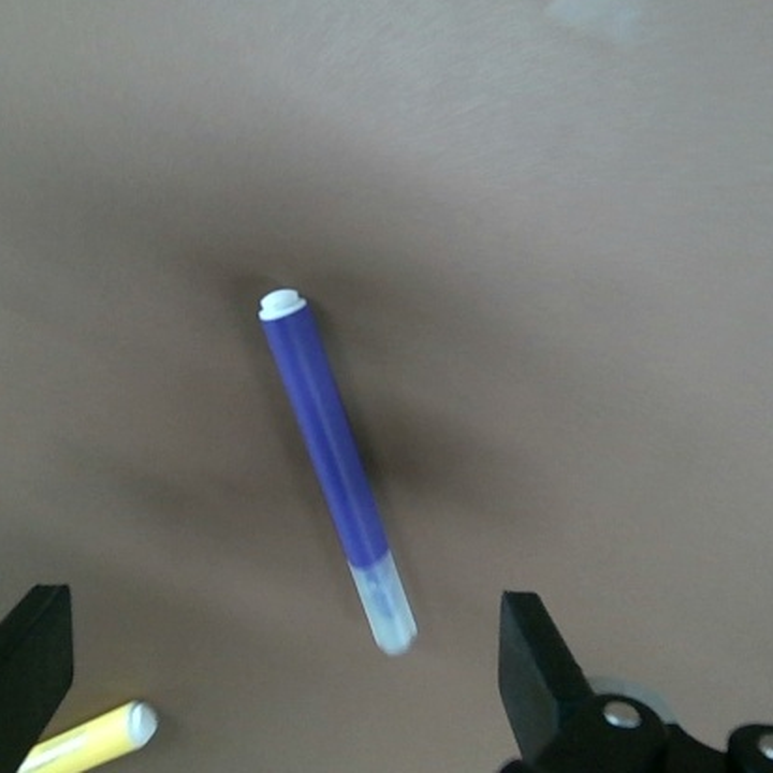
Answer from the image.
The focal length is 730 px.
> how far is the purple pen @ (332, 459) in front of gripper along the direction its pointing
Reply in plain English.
For the fingertips to be even with the purple pen @ (332, 459), the arm must advance 7.1 centimeters.
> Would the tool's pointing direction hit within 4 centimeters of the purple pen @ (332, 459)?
Yep.
